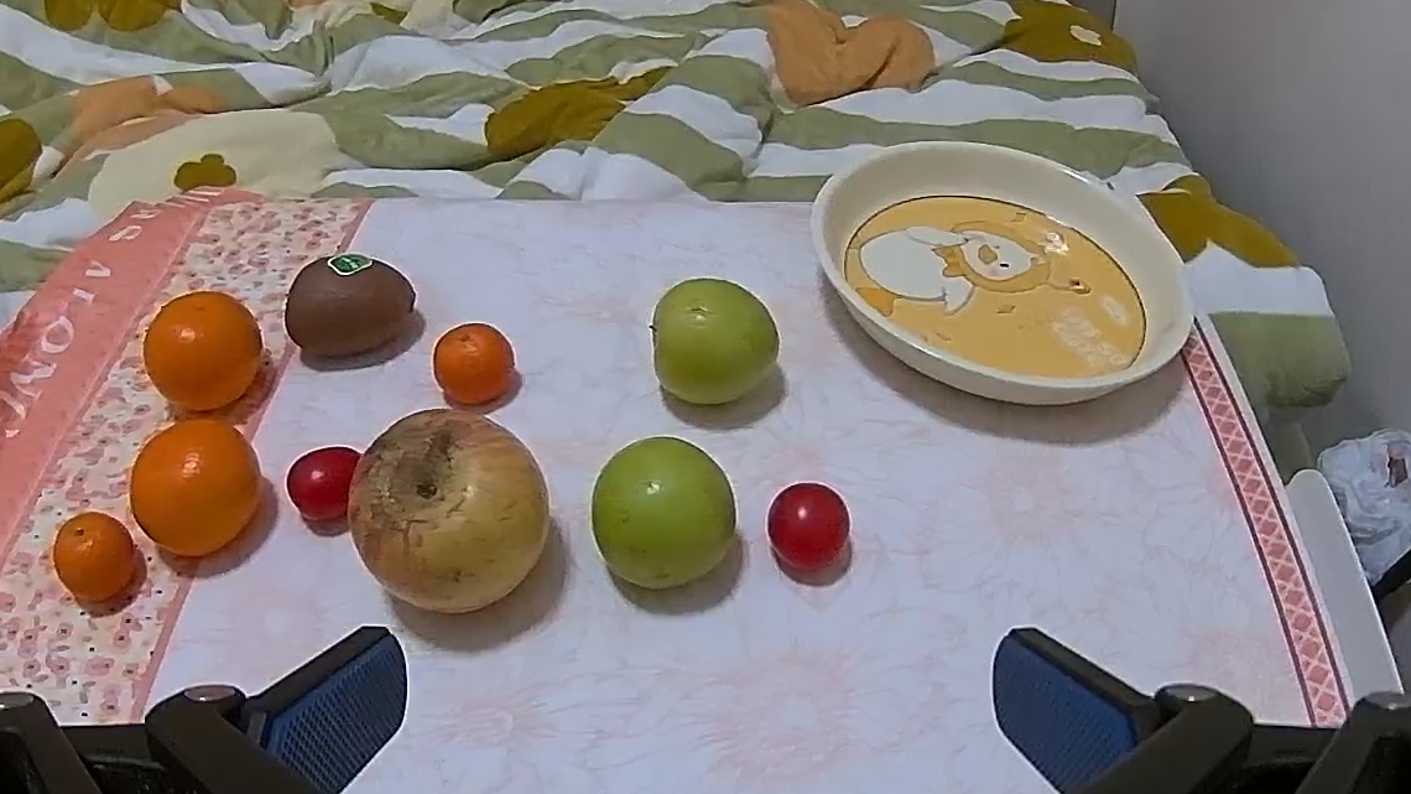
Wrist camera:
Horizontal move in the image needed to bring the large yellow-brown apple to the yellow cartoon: right.
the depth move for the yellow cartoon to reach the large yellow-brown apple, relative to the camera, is closer
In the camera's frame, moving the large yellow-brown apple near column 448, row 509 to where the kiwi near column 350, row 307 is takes 77 millimetres to the left, 81 millimetres up and 108 millimetres forward.
